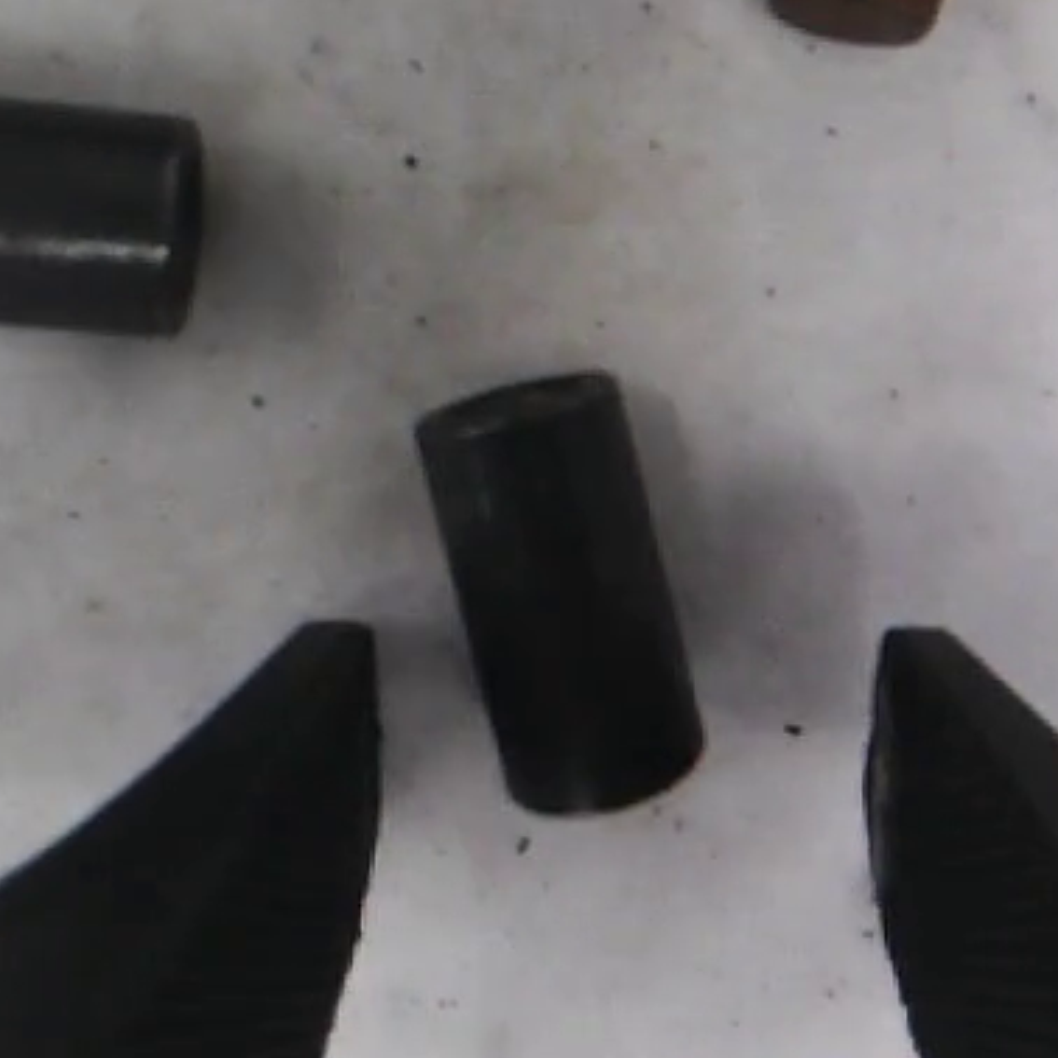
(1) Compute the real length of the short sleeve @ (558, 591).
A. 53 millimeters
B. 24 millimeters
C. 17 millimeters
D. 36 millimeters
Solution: D
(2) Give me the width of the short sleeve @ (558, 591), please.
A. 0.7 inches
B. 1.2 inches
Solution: A
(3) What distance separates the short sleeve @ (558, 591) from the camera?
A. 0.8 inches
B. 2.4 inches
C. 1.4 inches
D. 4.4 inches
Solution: D
